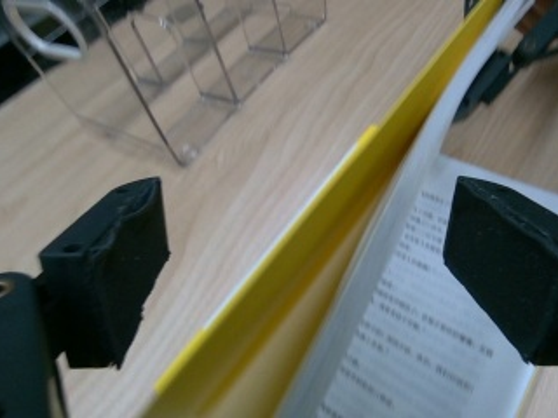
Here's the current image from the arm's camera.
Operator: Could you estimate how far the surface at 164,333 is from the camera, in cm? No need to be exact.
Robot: 23
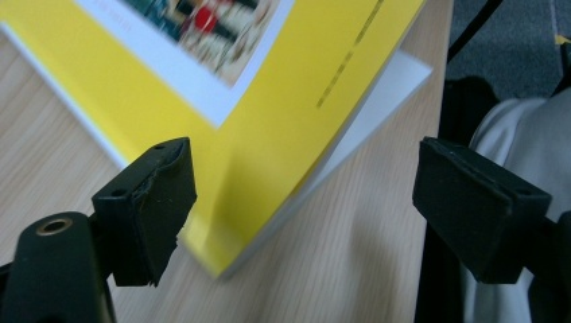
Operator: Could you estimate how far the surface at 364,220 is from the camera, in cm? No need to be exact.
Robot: 13
